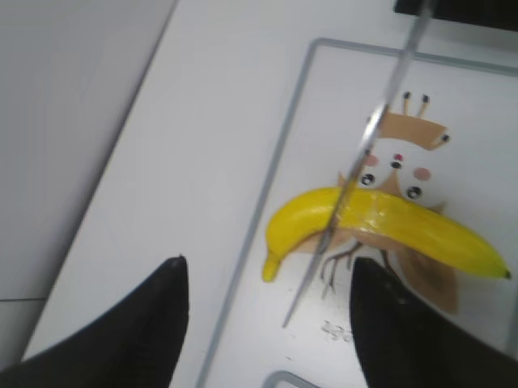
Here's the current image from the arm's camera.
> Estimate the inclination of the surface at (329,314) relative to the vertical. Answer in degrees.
90°
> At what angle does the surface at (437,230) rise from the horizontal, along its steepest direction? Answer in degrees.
5°
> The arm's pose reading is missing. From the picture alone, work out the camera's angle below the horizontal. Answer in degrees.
68°
